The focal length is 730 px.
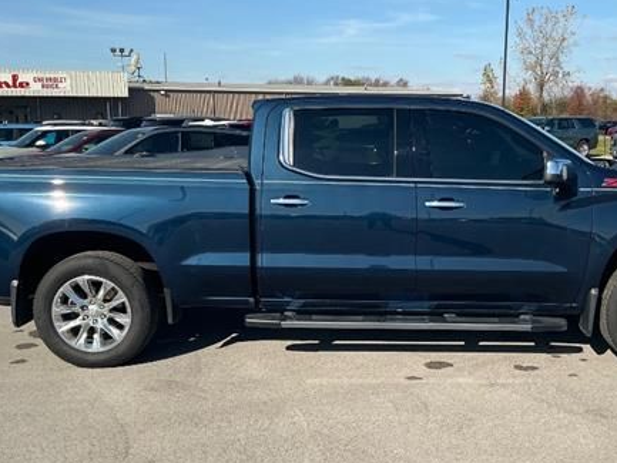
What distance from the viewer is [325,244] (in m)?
5.11

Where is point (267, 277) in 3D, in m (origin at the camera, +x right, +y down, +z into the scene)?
(-0.29, 0.33, 5.22)

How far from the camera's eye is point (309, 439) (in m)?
4.08

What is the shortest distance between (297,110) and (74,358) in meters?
2.42

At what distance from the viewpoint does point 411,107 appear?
17.3 feet

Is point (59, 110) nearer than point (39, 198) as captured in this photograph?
No

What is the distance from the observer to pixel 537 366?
202 inches

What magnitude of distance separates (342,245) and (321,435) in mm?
1444

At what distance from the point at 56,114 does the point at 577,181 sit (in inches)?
2086

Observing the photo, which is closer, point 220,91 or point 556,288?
point 556,288

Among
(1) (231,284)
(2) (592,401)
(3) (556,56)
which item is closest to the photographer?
(2) (592,401)

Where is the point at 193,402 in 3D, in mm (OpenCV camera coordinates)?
(-736, 1095, 4685)

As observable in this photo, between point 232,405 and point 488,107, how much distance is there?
8.88 ft

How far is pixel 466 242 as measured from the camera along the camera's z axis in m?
5.02

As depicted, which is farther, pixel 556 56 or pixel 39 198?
pixel 556 56

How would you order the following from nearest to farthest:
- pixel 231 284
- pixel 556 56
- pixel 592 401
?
pixel 592 401 → pixel 231 284 → pixel 556 56

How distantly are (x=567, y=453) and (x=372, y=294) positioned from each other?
184cm

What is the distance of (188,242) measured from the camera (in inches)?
205

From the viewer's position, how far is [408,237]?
16.5ft

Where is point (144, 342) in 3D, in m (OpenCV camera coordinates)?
(-1.19, 0.81, 5.39)

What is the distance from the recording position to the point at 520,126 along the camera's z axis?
5.13 m

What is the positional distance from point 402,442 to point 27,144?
1885 cm

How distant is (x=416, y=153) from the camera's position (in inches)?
203
